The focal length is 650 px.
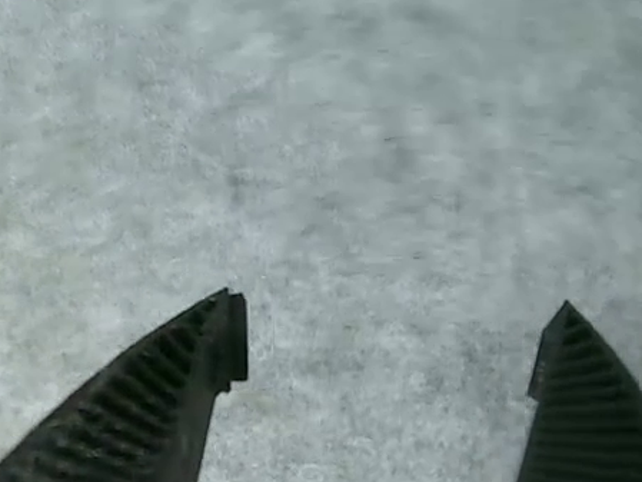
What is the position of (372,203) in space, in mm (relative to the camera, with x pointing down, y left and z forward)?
(-13, -18, 228)

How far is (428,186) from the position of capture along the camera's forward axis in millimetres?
225

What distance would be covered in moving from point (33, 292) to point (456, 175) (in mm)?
163

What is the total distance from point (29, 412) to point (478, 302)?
0.182m

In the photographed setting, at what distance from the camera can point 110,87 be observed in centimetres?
22.0

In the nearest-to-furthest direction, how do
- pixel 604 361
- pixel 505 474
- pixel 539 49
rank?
pixel 604 361
pixel 539 49
pixel 505 474

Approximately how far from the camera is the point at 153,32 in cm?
21.5

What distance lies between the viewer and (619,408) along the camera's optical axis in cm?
10.0

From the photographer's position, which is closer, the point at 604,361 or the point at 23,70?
the point at 604,361

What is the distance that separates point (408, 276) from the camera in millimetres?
235

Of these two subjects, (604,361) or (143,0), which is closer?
(604,361)

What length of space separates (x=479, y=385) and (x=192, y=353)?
0.160 meters

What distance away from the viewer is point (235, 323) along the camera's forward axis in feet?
0.420

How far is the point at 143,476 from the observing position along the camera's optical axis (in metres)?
0.087

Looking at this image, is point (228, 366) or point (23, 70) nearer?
point (228, 366)

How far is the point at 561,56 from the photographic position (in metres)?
0.210

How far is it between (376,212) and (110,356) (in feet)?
0.387

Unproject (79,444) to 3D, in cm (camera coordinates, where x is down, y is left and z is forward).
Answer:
(2.8, 3.4, 9.0)

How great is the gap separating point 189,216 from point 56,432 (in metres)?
0.146

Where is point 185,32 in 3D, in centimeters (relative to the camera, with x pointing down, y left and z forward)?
(-7.0, 4.5, 21.4)

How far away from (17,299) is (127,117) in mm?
85

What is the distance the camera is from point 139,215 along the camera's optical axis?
23.3 cm

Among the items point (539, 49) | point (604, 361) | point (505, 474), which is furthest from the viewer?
point (505, 474)
